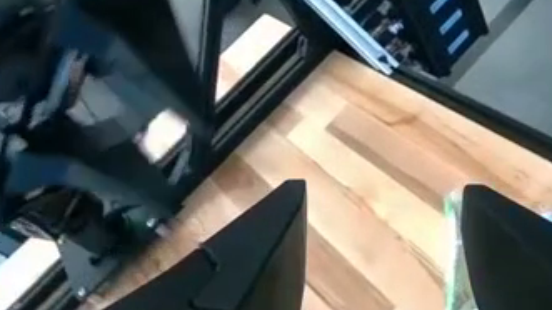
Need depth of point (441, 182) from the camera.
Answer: About 499 millimetres.
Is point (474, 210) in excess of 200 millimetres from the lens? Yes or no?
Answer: No.
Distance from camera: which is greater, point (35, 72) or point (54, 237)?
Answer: Point (54, 237).
